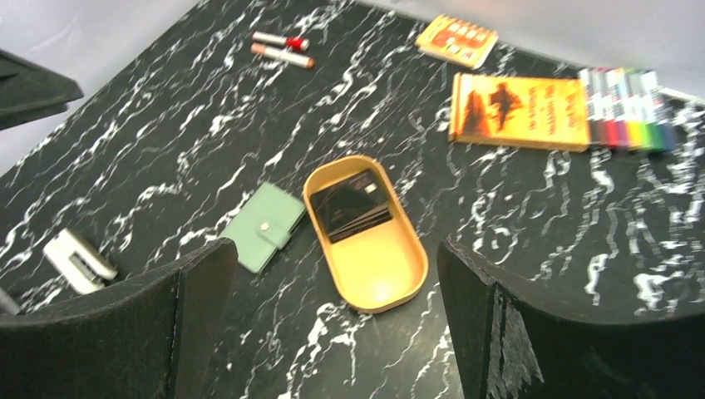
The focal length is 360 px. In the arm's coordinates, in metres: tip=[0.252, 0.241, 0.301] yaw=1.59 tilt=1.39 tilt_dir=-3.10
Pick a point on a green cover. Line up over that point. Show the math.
Green cover: at (260, 226)
Spot straight below the gripper: (379, 345)
Error right in the image ≈ -0.140 m
Error up in the image ≈ 0.141 m
Image right, in the arm's axes = (cos(yaw), sin(yaw)) = (cos(1.59), sin(1.59)) = (-0.019, 1.000)
Image up, in the arm's axes = (-sin(yaw), cos(yaw)) = (-1.000, -0.019)
Move = error right × image right + error up × image up = -0.140 × (-0.019, 1.000) + 0.141 × (-1.000, -0.019) = (-0.138, -0.143) m
New position = tip + move = (0.252, 0.241) + (-0.138, -0.143) = (0.114, 0.098) m
Distance to move = √((-0.138)² + (-0.143)²) = 0.199 m
Lined up to begin with (within 0.02 m)? 0.199 ≥ 0.02, so no
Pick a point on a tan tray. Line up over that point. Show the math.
Tan tray: at (377, 259)
Spot straight below the gripper: (379, 345)
Error right in the image ≈ 0.003 m
Error up in the image ≈ 0.096 m
Image right, in the arm's axes = (cos(yaw), sin(yaw)) = (cos(1.59), sin(1.59)) = (-0.019, 1.000)
Image up, in the arm's axes = (-sin(yaw), cos(yaw)) = (-1.000, -0.019)
Move = error right × image right + error up × image up = 0.003 × (-0.019, 1.000) + 0.096 × (-1.000, -0.019) = (-0.096, 0.001) m
New position = tip + move = (0.252, 0.241) + (-0.096, 0.001) = (0.156, 0.242) m
Distance to move = √((-0.096)² + 0.001²) = 0.096 m
Lined up to begin with (within 0.02 m)? 0.096 ≥ 0.02, so no
